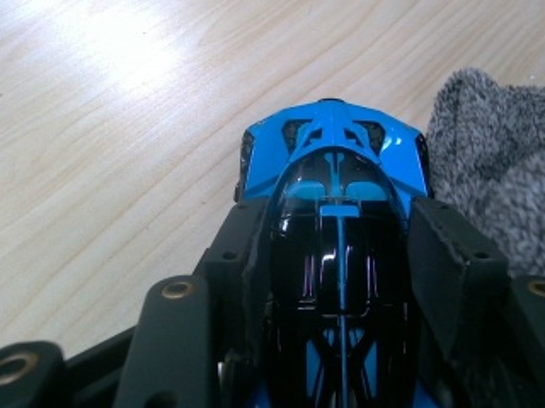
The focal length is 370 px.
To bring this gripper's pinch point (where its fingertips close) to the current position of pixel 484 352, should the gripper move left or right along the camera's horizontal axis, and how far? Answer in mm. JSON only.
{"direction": "right", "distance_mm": 21}

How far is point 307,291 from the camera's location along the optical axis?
0.085 metres

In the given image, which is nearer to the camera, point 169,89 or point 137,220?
point 137,220

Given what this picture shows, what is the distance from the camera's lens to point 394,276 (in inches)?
3.43

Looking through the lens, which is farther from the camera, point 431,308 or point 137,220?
point 137,220

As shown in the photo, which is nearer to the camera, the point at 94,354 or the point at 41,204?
the point at 94,354

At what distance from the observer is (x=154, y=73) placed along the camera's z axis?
0.188 m

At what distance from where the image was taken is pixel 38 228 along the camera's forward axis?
0.151 metres

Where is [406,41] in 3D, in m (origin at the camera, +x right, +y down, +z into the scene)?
(0.071, -0.086, 0.189)

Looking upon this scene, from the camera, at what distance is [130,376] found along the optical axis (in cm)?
5.1

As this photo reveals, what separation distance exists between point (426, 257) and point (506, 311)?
21mm

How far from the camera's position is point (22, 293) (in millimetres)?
139

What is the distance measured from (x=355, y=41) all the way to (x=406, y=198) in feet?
0.404

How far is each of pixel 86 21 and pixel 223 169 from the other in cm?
13.1

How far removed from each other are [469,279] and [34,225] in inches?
6.12

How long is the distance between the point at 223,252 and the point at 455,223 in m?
0.050

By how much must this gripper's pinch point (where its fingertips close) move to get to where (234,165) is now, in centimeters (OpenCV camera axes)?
(-3.6, -2.3, 4.7)

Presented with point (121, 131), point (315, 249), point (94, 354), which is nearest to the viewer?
point (94, 354)

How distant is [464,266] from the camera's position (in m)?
0.064

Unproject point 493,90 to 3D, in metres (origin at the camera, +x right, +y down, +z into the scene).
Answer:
(0.083, -0.043, 0.131)

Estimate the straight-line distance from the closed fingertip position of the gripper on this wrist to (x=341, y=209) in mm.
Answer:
20

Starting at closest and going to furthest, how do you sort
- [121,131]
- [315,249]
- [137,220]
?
[315,249], [137,220], [121,131]

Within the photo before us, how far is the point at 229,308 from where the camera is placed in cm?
7.1

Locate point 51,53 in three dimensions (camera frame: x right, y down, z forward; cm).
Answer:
(-11.4, -7.8, 20.0)

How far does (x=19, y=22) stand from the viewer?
21.3 cm

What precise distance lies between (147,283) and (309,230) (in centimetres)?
7.4

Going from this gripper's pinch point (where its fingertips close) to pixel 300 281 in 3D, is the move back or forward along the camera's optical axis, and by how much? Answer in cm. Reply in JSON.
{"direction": "back", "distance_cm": 2.5}
